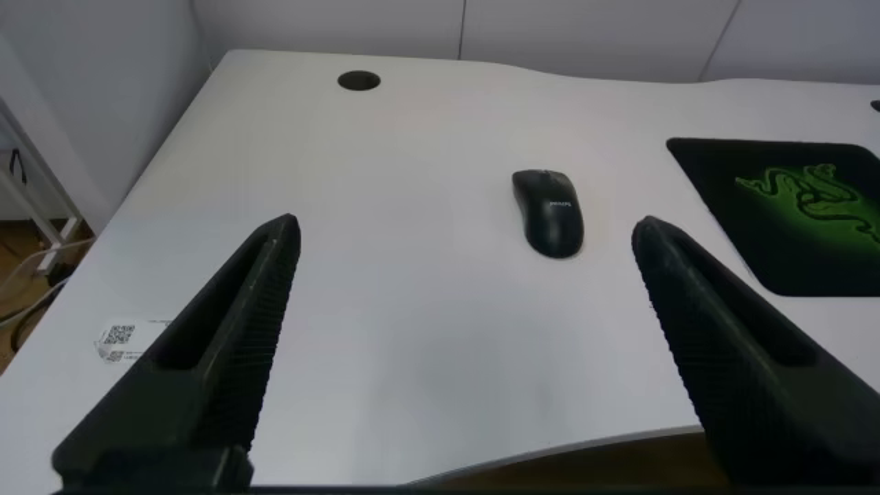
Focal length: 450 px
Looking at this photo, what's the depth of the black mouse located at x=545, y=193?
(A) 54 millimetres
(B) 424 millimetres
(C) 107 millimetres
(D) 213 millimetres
B
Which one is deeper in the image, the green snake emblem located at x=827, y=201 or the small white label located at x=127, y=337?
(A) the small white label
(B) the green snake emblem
B
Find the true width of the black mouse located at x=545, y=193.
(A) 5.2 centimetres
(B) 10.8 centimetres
A
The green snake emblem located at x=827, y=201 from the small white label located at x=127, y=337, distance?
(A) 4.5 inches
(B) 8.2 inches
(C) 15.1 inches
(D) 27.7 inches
D
